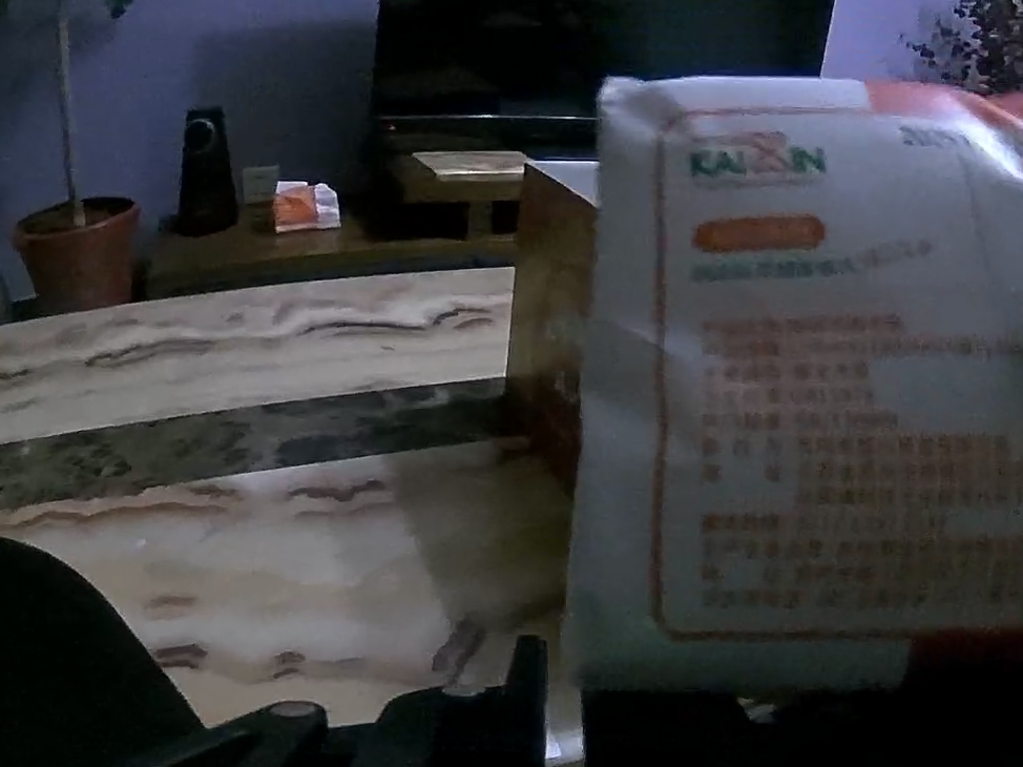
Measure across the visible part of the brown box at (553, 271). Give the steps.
Real size ≈ 23.9 cm
Edge pixels: (539, 454), (562, 162)
Apparent size = sqrt((562 - 539)^2 + (454 - 162)^2) = 293 px
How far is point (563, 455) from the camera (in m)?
0.590
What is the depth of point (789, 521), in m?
0.089
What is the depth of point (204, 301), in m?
0.845
